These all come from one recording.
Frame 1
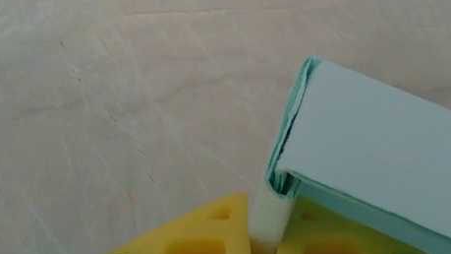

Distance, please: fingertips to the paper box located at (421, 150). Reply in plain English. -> The gap from the gripper tips to the paper box located at (421, 150) is around 4.1 cm.
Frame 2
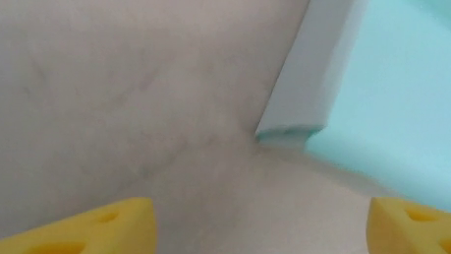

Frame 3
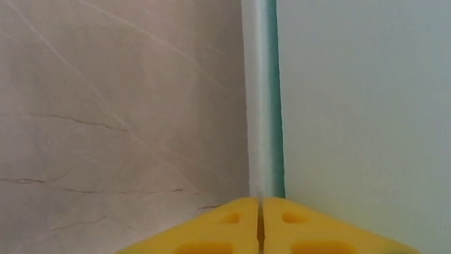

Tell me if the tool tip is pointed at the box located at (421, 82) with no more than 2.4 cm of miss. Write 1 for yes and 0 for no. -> 0
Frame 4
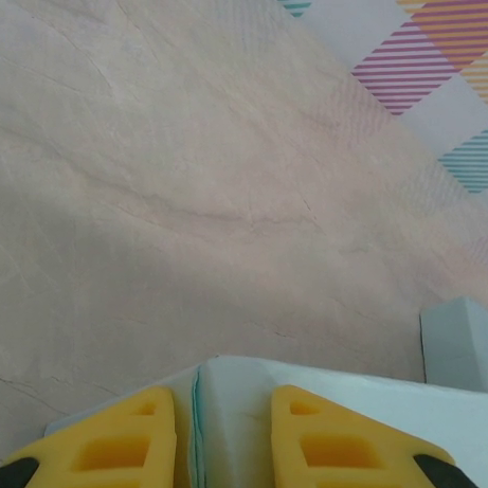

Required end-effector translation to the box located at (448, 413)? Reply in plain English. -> To bring the fingertips to the box located at (448, 413), the gripper must move 7.2 cm to the right, 3.0 cm down and 2.7 cm forward.
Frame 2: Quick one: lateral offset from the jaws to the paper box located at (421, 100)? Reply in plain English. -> The TCP must translate sideways to align with the paper box located at (421, 100), by 7.8 cm to the right.
